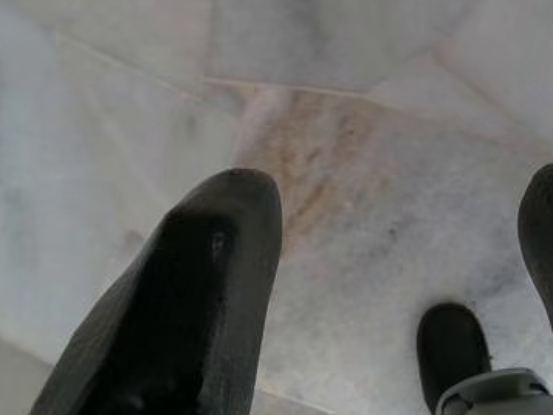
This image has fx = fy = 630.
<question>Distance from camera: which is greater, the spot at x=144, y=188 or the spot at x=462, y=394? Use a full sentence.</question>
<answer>Of the spot at x=144, y=188 and the spot at x=462, y=394, the more remote from the camera is the spot at x=144, y=188.</answer>
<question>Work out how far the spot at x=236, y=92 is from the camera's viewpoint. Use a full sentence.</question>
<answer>Measured from the camera, the spot at x=236, y=92 is 0.678 m away.</answer>
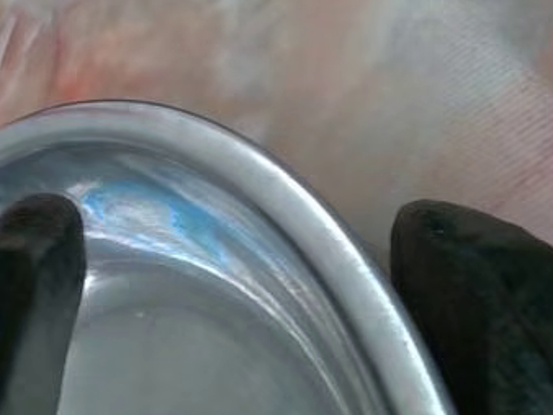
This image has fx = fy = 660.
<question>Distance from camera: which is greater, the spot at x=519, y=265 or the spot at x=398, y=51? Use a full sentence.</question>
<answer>Of the spot at x=519, y=265 and the spot at x=398, y=51, the more remote from the camera is the spot at x=398, y=51.</answer>
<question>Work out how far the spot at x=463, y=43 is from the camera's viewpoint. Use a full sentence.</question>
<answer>Measured from the camera, the spot at x=463, y=43 is 0.138 m away.</answer>
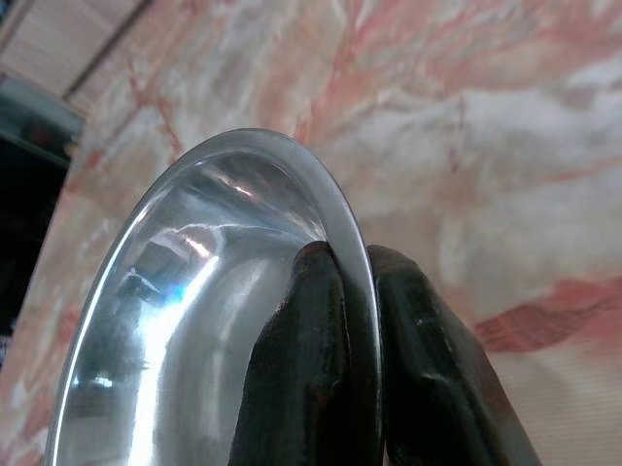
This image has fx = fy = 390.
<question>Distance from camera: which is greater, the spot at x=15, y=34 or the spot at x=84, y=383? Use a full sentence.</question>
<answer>Of the spot at x=15, y=34 and the spot at x=84, y=383, the more remote from the camera is the spot at x=15, y=34.</answer>
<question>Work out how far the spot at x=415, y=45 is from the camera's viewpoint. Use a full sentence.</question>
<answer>Measured from the camera, the spot at x=415, y=45 is 0.217 m away.</answer>
